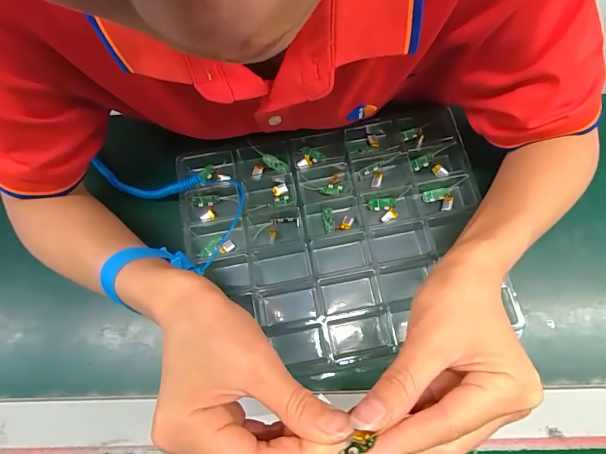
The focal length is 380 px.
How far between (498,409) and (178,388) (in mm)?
146

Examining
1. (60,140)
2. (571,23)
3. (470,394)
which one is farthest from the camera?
(60,140)

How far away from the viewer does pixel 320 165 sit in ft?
1.36

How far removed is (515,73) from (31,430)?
506mm

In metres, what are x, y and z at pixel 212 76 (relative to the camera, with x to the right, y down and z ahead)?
(-0.059, -0.099, 0.250)

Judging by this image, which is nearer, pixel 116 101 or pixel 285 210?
pixel 116 101

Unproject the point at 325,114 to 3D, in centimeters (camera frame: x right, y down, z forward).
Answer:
(2.0, -9.8, 33.1)

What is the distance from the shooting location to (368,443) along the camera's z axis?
173 mm

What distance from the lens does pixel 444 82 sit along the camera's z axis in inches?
13.20

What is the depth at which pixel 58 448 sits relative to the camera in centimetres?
34.1

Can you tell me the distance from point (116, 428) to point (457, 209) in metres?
0.39

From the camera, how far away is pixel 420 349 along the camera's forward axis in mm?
186

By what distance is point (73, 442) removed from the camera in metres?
0.34

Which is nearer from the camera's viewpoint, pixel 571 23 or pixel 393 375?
pixel 393 375

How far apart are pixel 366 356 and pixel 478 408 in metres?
0.19

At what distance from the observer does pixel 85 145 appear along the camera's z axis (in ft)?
1.02

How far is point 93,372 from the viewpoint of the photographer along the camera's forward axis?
359 mm

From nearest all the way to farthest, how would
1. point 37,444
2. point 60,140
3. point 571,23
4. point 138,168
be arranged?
point 571,23 → point 60,140 → point 37,444 → point 138,168

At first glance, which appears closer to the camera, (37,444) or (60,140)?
(60,140)

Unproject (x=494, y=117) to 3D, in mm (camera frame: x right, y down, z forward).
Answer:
(155, -89, 309)

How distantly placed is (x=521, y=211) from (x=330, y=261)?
0.19 metres

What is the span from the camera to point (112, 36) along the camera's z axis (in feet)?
0.74
